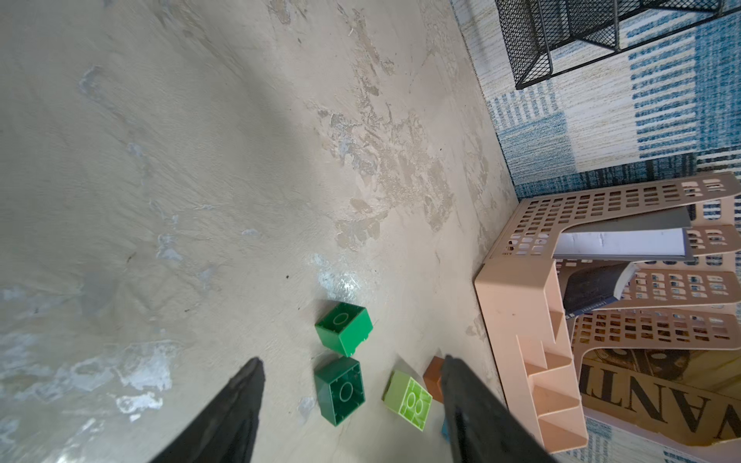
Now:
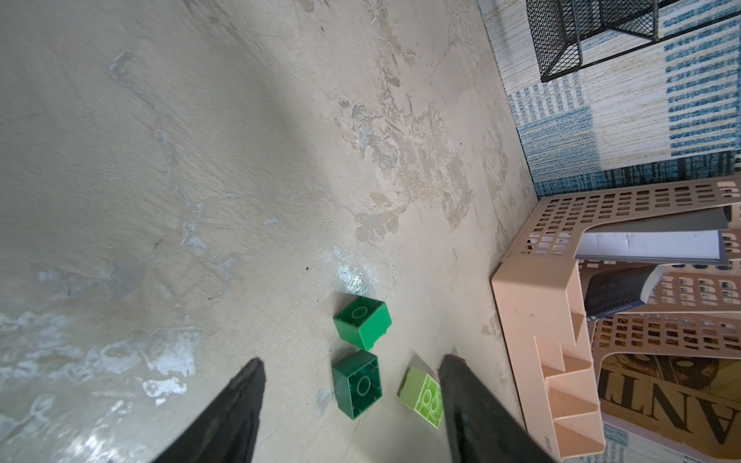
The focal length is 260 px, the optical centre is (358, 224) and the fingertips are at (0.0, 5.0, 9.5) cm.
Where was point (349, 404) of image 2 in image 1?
[331, 411]
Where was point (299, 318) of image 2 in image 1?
[279, 327]
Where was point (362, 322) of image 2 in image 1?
[343, 329]
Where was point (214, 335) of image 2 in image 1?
[191, 348]
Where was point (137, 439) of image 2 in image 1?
[110, 457]
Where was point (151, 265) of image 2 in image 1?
[124, 279]
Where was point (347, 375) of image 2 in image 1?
[328, 381]
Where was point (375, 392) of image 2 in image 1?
[358, 397]
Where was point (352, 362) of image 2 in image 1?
[335, 368]
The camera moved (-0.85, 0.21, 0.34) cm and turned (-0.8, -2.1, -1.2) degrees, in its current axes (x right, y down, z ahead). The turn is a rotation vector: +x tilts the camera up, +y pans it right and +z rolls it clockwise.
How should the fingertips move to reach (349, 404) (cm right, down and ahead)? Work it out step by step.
In image 1: (331, 411)
Lens distortion: small
Without the rotation = (331, 411) rotated by (0.8, 2.1, 1.2) degrees = (337, 404)
Disparity in x = 337 - 349 = -12 px
Pixels from centre = 337 - 358 = -21 px
Depth = (focal length × move right - pixels from centre × move ahead) / disparity = (260 × (-0.85) - (-21) × 0.34) / (-12) = (-221 - (-7.14)) / (-12) = -213.86 / (-12) = 17.8 cm
Right of the camera ≈ -0.6 cm
Down from the camera ≈ 11.6 cm
From the fingertips = (right, down, depth) - fingertips = (-0.6, 11.6, 17.8) - (0.0, 5.0, 9.5) = (-0.6, 6.6, 8.3) cm
Would closing now pinch that exact spot? no
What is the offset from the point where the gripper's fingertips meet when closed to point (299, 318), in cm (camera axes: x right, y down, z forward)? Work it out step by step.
In image 1: (279, 327)
Lens distortion: small
Without the rotation = (279, 327) rotated by (0.8, 2.1, 1.2) degrees = (288, 320)
Disparity in x = 288 - 299 = -11 px
Pixels from centre = 288 - 358 = -70 px
Depth = (focal length × move right - pixels from centre × move ahead) / disparity = (260 × (-0.85) - (-70) × 0.34) / (-11) = (-221 - (-23.8)) / (-11) = -197.2 / (-11) = 17.9 cm
Right of the camera ≈ -4.1 cm
Down from the camera ≈ 6.1 cm
From the fingertips = (right, down, depth) - fingertips = (-4.1, 6.1, 17.9) - (0.0, 5.0, 9.5) = (-4.1, 1.1, 8.4) cm
Would closing now pinch that exact spot? no
